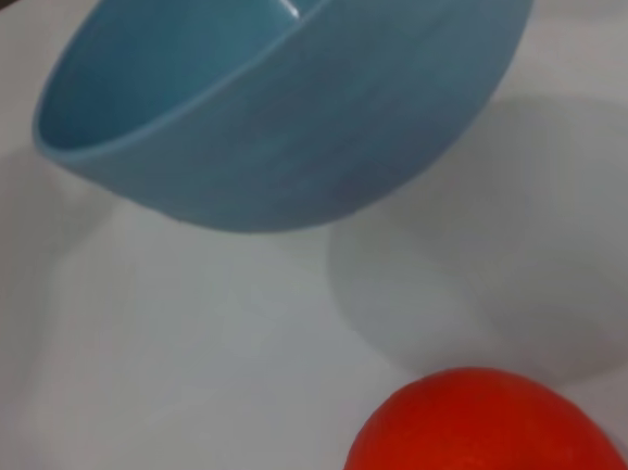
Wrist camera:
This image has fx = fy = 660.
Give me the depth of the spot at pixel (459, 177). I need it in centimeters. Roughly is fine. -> 28
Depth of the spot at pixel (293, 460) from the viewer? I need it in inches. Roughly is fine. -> 9
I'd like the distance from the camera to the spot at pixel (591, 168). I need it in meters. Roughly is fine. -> 0.26
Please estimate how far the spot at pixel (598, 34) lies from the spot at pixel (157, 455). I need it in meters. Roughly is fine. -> 0.27
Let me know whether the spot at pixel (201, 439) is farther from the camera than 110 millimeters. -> Yes
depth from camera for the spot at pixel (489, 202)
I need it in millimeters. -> 270
